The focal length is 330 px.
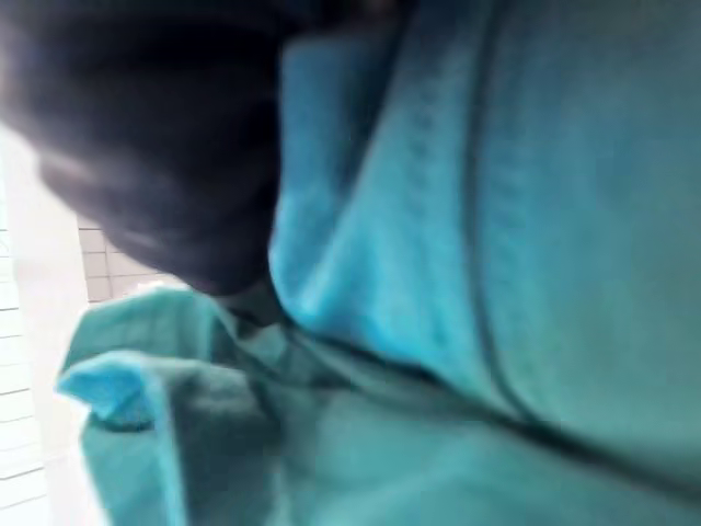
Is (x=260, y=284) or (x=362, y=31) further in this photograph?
(x=260, y=284)

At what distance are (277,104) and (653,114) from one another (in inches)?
2.75

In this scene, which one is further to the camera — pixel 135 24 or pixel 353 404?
pixel 353 404

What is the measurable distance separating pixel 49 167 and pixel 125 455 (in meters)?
0.09

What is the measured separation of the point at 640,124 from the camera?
62 mm

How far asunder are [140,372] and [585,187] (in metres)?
0.11

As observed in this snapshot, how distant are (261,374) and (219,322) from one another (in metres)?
0.03

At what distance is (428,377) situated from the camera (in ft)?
0.21

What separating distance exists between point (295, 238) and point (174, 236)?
0.03 meters

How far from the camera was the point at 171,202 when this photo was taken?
0.211 feet

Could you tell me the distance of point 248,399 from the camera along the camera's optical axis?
0.277 ft

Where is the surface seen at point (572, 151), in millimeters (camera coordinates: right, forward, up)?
(50, 71, 26)

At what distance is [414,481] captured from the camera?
0.198 feet

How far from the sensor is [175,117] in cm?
5.6

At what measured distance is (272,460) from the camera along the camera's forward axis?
0.08 metres

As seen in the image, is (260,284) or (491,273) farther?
(260,284)

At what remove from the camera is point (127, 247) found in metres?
0.08

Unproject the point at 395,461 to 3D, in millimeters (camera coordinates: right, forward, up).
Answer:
(10, 63, -36)

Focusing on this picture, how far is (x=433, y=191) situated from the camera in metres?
0.06

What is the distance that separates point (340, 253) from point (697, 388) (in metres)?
0.08

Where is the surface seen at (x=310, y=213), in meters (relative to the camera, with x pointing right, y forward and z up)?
(-0.006, 0.062, 0.012)
